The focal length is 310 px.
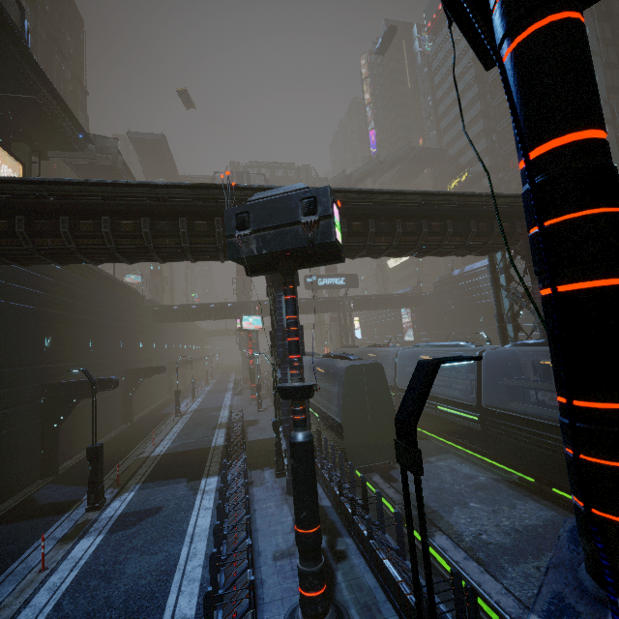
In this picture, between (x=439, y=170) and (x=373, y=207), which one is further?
(x=439, y=170)

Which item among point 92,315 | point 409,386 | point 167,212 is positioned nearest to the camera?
point 409,386

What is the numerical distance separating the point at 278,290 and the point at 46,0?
5920 centimetres

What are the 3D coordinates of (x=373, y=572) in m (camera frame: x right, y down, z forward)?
(1.62, 6.61, 7.79)

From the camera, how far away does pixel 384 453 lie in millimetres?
14664

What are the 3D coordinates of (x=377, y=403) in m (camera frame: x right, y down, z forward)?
(3.28, 4.53, 14.88)

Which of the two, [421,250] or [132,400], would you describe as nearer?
[421,250]

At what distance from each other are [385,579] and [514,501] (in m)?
8.49

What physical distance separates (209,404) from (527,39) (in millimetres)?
37390

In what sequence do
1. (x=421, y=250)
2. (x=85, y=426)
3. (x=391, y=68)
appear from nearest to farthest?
(x=421, y=250)
(x=85, y=426)
(x=391, y=68)

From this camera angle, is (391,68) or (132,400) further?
(391,68)

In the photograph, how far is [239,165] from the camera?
65.5 meters

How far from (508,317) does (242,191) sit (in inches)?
666

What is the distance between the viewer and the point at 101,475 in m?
12.7

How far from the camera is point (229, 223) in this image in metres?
7.35

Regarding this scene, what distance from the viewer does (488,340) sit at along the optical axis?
20844 mm

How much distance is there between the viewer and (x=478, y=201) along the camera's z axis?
15219 millimetres

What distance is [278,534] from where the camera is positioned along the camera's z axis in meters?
9.83

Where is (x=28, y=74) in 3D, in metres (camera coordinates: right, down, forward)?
(-17.12, -14.29, 18.86)

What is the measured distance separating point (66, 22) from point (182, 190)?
58.3 meters

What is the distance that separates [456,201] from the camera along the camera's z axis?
15.0 m

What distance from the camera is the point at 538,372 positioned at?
1397 centimetres

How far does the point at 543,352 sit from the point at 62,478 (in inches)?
1016
